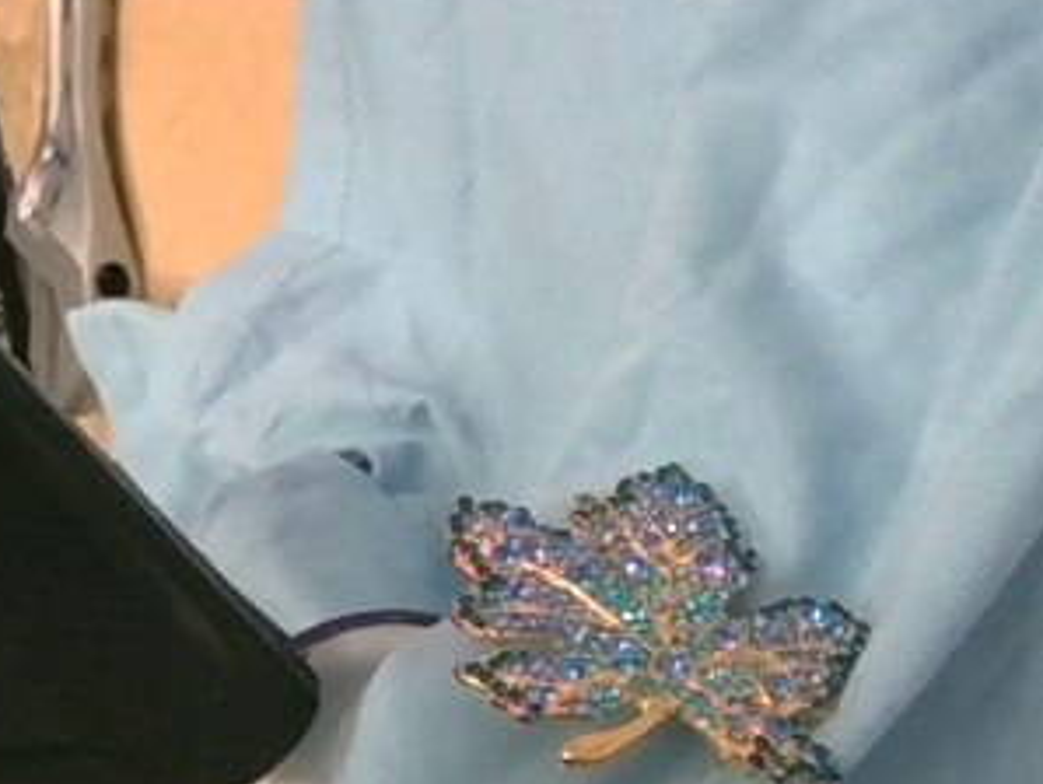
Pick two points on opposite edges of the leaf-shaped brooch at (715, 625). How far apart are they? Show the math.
Actual size ≈ 3.9 cm
Edge pixels: (458, 599), (862, 640)
Size in pixels = sqrt((862 - 458)^2 + (640 - 599)^2) = 406 px
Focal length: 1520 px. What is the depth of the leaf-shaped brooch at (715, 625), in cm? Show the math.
Depth = focal length * actual size / size in pixels = 1520 * 3.9 / 406 = 14.6 cm
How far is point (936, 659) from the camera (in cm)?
14.2
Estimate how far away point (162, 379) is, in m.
0.316
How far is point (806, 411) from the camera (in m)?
0.168
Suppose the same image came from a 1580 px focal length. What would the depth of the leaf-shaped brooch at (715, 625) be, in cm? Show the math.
Depth = focal length * actual size / size in pixels = 1580 * 3.9 / 406 = 15.2 cm
